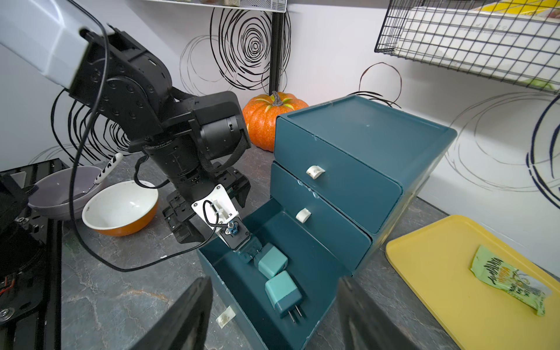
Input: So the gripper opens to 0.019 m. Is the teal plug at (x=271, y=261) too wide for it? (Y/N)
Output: Y
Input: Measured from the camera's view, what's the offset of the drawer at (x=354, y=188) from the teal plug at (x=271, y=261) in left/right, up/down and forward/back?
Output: 0.097 m right, 0.120 m up, 0.100 m back
